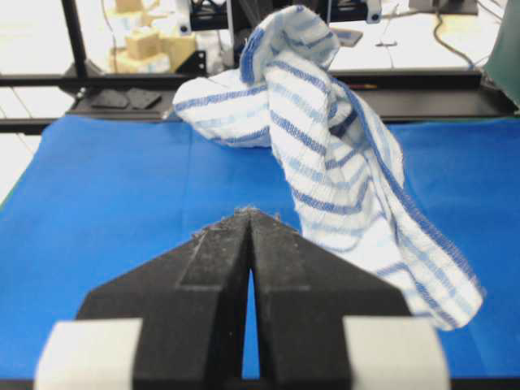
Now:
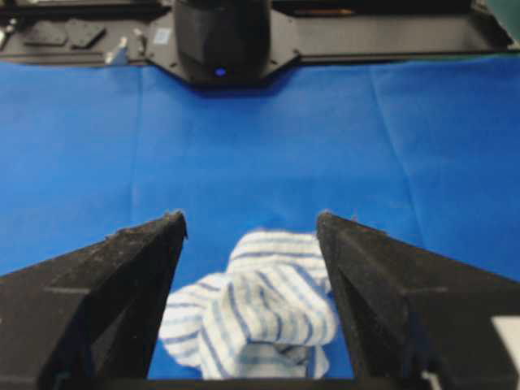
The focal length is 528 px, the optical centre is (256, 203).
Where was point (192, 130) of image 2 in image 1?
[236, 170]
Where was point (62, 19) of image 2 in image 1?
[125, 89]
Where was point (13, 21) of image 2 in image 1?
[83, 89]
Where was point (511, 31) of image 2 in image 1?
[516, 100]
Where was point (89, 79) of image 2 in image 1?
[148, 131]
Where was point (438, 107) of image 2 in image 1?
[452, 157]
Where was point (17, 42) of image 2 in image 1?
[86, 105]
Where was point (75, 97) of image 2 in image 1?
[136, 144]
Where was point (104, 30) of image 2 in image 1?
[160, 97]
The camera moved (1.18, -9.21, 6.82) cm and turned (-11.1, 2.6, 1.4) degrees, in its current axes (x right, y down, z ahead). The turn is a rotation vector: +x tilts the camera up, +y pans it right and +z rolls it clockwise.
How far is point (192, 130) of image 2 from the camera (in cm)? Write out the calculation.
Match in image 1: (236, 170)
Lens distortion: small
Without the rotation = (236, 170) rotated by (11.1, -2.6, -1.4) degrees = (209, 65)
Parallax in y = 65 - 130 = -65 px
Pixels from centre = 65 - 203 = -138 px
Depth = (focal length * move down - pixels from centre * move ahead) / parallax = (528 * (-9.21) - (-138) * 6.82) / (-65) = (-4862.88 - (-941.16)) / (-65) = -3921.72 / (-65) = 60.3 cm
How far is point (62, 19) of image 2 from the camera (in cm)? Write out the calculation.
Match in image 1: (125, 89)
Lens distortion: small
Without the rotation = (125, 89) rotated by (11.1, -2.6, -1.4) degrees = (86, -23)
Parallax in y = -23 - 19 = -42 px
Pixels from centre = -23 - 203 = -226 px
Depth = (focal length * move down - pixels from centre * move ahead) / parallax = (528 * (-9.21) - (-226) * 6.82) / (-42) = (-4862.88 - (-1541.32)) / (-42) = -3321.56 / (-42) = 79.1 cm
